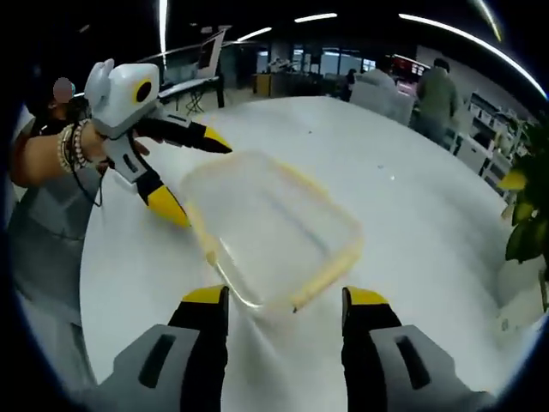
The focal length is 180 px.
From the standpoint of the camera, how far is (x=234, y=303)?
15.6cm

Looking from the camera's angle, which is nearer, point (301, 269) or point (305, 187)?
point (301, 269)

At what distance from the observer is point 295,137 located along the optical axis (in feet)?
1.41

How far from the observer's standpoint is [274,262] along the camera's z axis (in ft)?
0.63

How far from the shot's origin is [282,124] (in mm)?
506

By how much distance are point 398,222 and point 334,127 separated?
0.39 metres

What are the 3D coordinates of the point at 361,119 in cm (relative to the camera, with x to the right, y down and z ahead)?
(32.9, -37.1, 63.5)

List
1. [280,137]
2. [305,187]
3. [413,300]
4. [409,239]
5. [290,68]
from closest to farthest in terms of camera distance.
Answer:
[413,300] → [409,239] → [305,187] → [280,137] → [290,68]

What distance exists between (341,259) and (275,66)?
579.6 centimetres

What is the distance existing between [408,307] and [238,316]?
7.21 inches

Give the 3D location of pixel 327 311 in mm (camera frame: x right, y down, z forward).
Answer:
(44, 98, 152)

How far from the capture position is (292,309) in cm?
15.4

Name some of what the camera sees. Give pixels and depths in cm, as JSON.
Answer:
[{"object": "container", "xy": [270, 227], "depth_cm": 22.6}]

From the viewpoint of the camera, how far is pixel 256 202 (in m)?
0.26

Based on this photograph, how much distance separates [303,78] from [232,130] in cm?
514.9

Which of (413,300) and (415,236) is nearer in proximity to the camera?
(413,300)

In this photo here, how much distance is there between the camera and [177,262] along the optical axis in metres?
0.18

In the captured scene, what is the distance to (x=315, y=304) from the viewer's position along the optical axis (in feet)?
0.52
